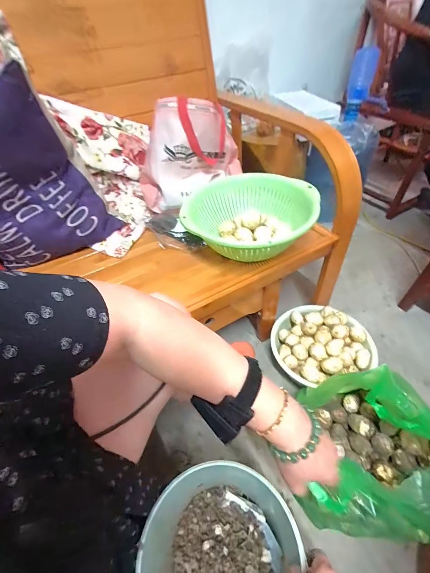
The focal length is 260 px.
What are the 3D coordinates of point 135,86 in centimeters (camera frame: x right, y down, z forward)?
(-23.4, -59.2, 77.9)

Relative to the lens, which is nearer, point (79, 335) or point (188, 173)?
point (79, 335)

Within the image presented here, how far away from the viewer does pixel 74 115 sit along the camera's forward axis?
0.685 m

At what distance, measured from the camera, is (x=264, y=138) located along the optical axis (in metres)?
1.008

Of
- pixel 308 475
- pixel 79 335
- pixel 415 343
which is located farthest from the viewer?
pixel 415 343

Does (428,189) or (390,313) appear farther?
(428,189)

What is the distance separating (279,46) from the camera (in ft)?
3.150

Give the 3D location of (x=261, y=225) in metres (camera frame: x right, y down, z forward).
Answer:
(0.117, -0.151, 0.652)

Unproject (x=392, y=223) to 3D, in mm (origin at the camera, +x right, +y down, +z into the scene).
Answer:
(869, -310, 1287)

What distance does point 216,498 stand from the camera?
0.535 metres

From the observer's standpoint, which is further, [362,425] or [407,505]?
[362,425]

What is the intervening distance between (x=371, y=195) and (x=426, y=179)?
21.7 centimetres

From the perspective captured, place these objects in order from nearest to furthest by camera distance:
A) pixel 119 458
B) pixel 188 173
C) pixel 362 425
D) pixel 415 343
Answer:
pixel 119 458
pixel 362 425
pixel 188 173
pixel 415 343

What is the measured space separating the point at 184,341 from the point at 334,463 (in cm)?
23.8

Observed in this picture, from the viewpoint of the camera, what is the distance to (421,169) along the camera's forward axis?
1182 millimetres

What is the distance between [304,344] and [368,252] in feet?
1.917

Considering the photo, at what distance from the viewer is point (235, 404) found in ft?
0.923

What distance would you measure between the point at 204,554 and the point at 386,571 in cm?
35.4

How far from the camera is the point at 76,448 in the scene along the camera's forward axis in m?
0.334

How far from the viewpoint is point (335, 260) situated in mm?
721

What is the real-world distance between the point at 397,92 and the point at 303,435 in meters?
1.332

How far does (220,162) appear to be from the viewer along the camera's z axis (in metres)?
0.735

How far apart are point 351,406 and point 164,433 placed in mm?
481
